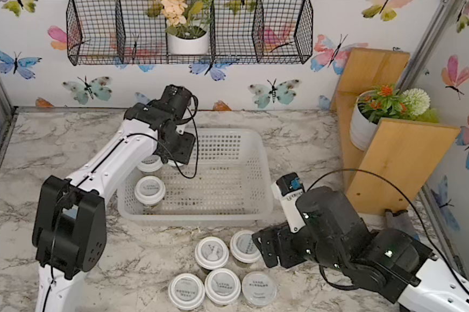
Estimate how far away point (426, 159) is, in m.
0.845
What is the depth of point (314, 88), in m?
1.184
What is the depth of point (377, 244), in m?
0.533
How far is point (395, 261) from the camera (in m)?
0.507
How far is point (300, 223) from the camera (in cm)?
67.5
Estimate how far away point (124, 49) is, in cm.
100.7
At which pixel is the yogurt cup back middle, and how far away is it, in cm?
(210, 252), 87.1 cm
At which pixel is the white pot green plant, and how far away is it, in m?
(370, 106), 0.943 m
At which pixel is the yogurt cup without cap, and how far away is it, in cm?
(258, 288), 83.8 cm
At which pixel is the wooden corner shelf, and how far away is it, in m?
(399, 160), 0.858 m
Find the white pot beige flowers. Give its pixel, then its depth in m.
(186, 8), 0.841 m
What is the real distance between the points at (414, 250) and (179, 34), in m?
0.640
